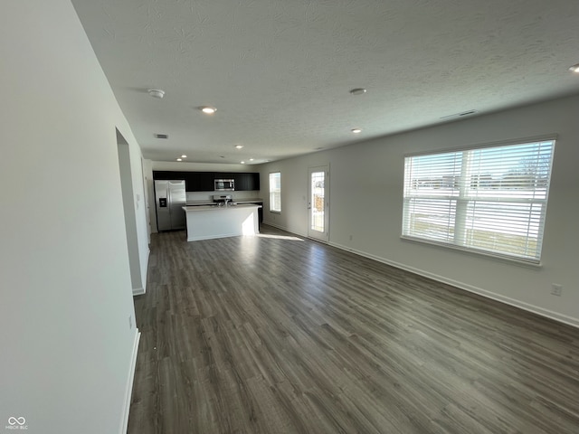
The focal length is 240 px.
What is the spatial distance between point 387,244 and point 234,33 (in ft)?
13.7

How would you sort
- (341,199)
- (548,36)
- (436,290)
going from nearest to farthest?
(548,36), (436,290), (341,199)

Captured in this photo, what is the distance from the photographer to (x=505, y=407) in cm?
167

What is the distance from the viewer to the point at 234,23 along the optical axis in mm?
1305

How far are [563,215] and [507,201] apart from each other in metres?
0.50

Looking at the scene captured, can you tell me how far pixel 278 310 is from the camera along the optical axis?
294 centimetres

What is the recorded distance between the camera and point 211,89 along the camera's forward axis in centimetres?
217

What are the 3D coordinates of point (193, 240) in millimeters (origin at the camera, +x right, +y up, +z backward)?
(-2668, -664, -6625)

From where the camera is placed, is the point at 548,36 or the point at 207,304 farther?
the point at 207,304

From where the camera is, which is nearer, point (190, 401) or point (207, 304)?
point (190, 401)

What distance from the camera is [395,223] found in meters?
4.39

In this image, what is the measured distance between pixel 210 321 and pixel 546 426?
2.84m

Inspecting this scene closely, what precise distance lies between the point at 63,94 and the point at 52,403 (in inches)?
43.8

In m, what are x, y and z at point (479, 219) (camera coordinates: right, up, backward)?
(2.61, -0.03, -3.28)

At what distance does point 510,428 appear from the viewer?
1529mm

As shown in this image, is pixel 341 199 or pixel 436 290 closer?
pixel 436 290

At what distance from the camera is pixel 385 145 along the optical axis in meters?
4.45

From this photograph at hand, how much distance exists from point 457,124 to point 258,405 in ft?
13.3

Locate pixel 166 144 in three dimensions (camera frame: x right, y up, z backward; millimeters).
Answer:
(-2494, 1471, -4832)

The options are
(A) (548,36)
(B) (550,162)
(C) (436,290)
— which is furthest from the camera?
(C) (436,290)

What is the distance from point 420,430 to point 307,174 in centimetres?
585

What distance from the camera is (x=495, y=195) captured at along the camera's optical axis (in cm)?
310

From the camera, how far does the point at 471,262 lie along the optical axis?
3.38 meters
